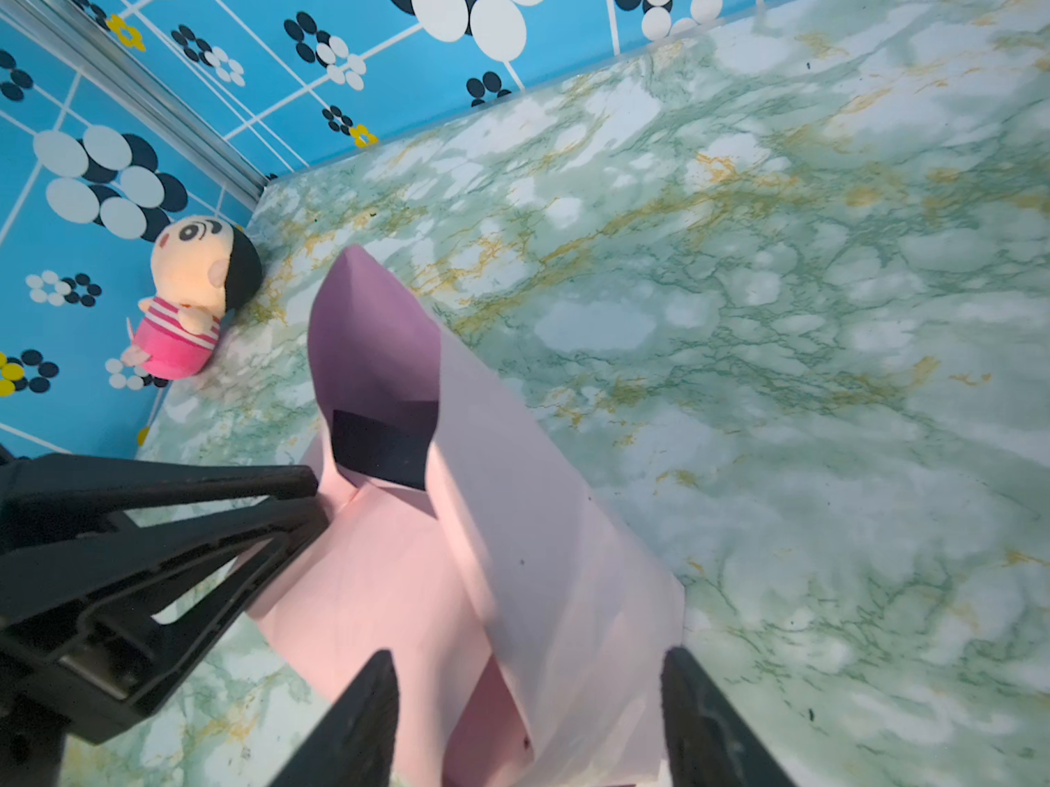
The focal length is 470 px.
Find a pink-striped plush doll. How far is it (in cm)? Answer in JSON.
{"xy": [204, 256], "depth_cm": 50.2}
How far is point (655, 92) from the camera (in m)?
0.374
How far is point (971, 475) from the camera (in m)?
0.196
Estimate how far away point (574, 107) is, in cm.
41.6
